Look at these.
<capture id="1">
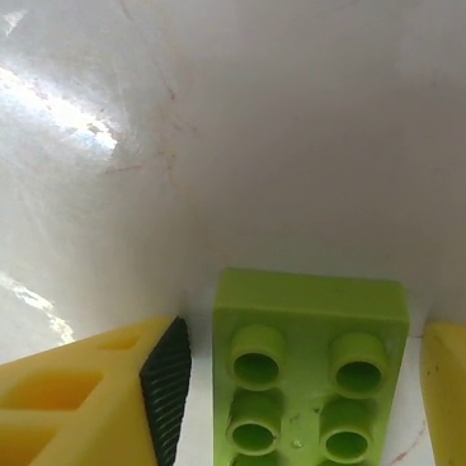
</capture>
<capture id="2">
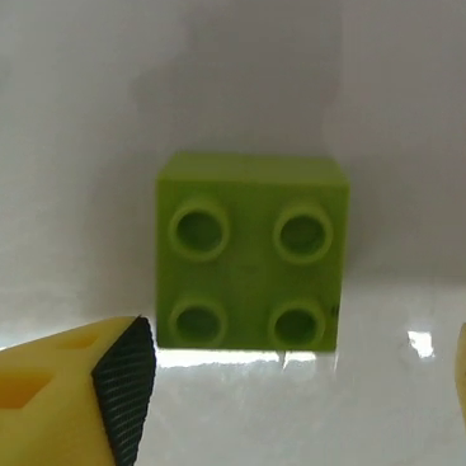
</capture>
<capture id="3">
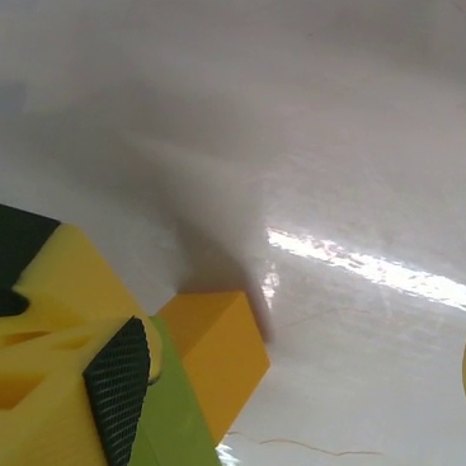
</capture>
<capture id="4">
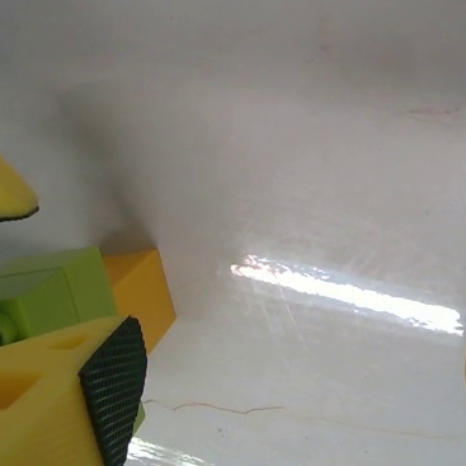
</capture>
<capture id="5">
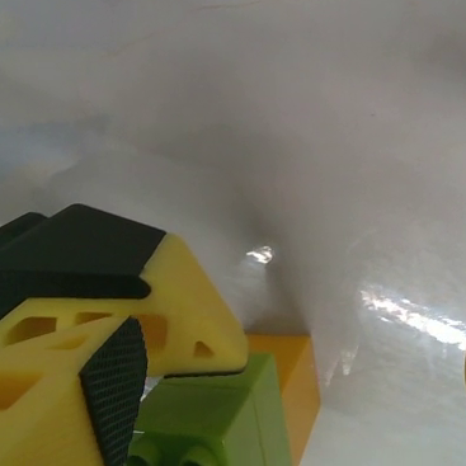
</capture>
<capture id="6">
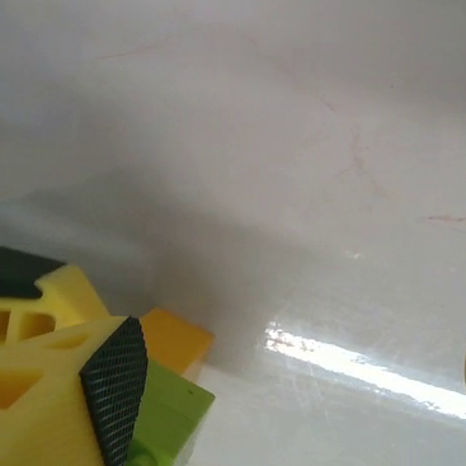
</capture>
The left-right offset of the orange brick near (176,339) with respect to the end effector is 2.2 inches left.
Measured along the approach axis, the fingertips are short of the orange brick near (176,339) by 3.5 inches.
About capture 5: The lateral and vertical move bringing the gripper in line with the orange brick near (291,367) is 0.2 inches left and 2.9 inches down.
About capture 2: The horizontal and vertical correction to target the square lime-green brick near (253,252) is 0.3 inches left and 0.9 inches up.
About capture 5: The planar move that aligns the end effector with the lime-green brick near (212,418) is 0.9 inches left and 1.7 inches down.
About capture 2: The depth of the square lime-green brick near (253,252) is 3.2 inches.
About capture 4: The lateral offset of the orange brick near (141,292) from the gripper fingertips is 2.4 inches left.
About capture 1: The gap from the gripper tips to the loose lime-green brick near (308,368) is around 0.4 inches.
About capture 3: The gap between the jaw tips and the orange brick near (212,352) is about 3.0 inches.
